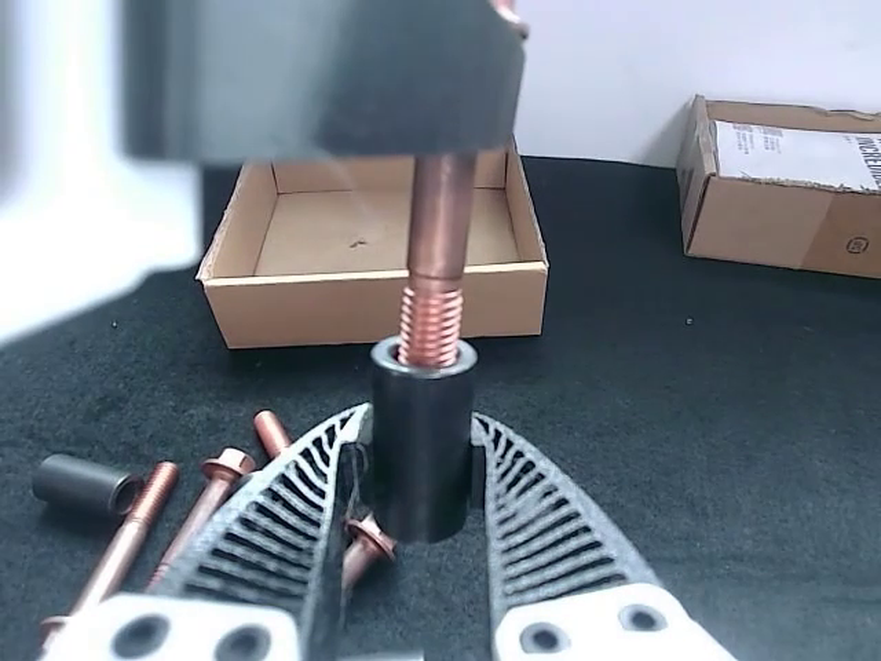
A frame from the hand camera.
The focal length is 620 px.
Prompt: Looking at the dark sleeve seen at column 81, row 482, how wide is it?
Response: Just about 2.0cm.

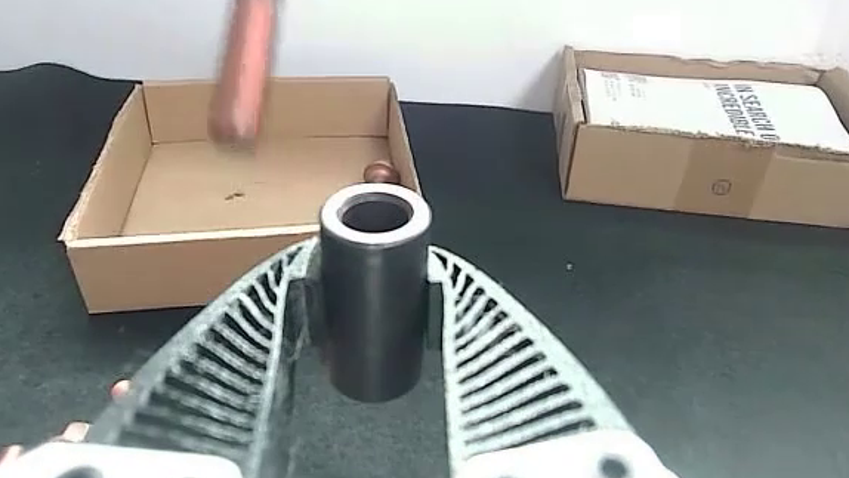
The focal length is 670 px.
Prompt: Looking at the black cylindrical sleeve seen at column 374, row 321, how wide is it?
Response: Just about 2.1cm.

